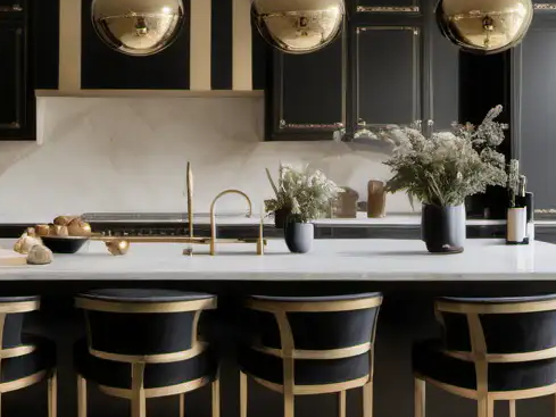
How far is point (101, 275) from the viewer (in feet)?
9.92

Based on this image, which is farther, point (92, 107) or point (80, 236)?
point (92, 107)

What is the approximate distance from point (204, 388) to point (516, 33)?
1701 mm

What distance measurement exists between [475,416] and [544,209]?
9.83ft

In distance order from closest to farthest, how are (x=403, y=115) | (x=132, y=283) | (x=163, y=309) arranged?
(x=163, y=309), (x=132, y=283), (x=403, y=115)

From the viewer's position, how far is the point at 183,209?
257 inches

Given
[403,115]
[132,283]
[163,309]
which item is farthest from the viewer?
[403,115]

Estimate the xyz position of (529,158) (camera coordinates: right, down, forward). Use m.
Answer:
(1.64, -0.33, 6.10)

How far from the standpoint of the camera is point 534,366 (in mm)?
2887

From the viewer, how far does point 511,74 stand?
609 cm

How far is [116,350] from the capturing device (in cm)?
281

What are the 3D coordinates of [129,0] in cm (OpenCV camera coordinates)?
(-54, -75, 332)

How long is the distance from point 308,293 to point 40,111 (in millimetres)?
3758

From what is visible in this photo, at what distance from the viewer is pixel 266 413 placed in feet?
11.1

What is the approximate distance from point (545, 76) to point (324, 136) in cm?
151

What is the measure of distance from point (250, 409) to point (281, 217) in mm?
717

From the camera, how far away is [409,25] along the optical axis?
6222mm

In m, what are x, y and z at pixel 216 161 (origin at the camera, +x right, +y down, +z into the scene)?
(-0.44, -0.34, 6.61)

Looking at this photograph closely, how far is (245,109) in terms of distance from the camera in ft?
21.7

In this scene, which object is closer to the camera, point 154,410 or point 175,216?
point 154,410

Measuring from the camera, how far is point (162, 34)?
3.38 metres

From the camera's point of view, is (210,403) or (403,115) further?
(403,115)

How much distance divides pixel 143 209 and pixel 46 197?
2.31ft
